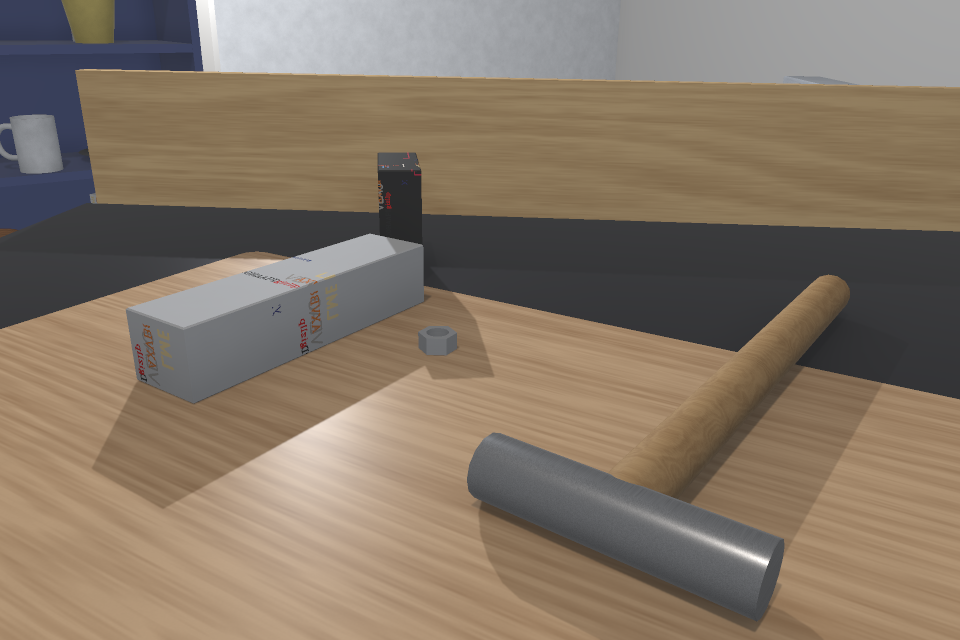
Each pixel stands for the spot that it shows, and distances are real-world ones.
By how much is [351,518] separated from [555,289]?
290 mm

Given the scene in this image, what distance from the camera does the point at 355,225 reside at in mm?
705

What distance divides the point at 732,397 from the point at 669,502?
0.10 m

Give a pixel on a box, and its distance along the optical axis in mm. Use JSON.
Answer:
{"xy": [271, 314], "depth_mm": 405}

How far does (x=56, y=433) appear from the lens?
34.8 cm

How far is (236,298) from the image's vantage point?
0.40 meters

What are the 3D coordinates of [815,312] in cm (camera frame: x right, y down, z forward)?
(19.2, -0.4, 44.2)

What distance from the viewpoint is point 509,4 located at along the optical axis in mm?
3824

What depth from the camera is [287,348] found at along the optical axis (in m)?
0.42

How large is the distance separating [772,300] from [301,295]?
1.043 feet

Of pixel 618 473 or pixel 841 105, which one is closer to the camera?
pixel 618 473

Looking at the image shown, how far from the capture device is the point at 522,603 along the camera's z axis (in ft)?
0.82

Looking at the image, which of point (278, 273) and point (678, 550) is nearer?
point (678, 550)

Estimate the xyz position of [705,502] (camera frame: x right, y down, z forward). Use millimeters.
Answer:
(89, 72, 305)

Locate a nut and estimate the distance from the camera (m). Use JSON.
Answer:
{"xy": [437, 340], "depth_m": 0.431}

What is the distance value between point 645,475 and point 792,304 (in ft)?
0.73

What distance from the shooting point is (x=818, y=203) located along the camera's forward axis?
2.482 feet

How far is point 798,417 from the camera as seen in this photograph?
37.3 centimetres

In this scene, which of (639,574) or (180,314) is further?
(180,314)
